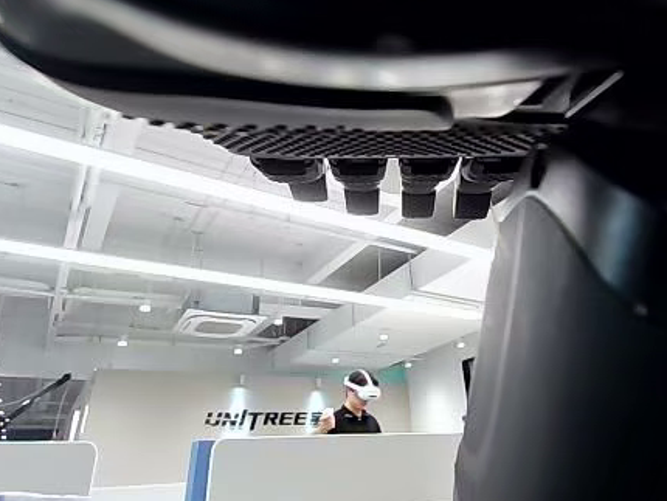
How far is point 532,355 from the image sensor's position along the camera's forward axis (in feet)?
0.19

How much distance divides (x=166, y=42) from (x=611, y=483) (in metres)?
0.07

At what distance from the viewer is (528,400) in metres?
0.06

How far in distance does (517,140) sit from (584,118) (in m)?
0.01

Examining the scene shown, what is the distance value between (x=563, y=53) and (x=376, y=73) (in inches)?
0.80

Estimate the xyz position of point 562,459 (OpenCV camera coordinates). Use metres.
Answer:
(0.028, 0.025, 0.053)

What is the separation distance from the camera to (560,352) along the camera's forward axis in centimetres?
5.4

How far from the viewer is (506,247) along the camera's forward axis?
0.253 ft

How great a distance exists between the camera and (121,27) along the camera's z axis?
0.05 meters

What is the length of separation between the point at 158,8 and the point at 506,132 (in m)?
0.05

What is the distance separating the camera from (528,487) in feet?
0.19

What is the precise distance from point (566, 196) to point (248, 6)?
0.145ft

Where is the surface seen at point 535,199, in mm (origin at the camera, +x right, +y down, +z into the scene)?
(30, -8, 66)

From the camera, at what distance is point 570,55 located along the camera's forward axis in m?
0.04

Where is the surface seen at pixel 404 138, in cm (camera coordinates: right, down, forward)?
(1.1, -1.8, 7.2)

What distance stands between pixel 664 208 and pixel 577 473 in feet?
0.11

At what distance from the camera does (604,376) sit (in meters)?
0.05

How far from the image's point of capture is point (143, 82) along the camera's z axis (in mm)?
54
